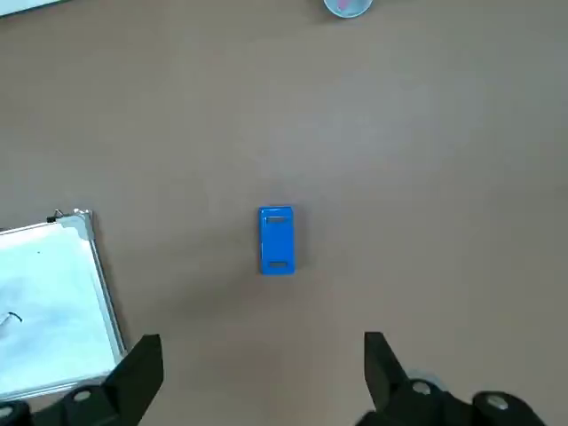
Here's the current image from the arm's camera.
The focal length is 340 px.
Operator: What is the forward (approach-axis) distance from the jaw tips to the blue eraser?
a. 76 cm
b. 39 cm
Robot: b
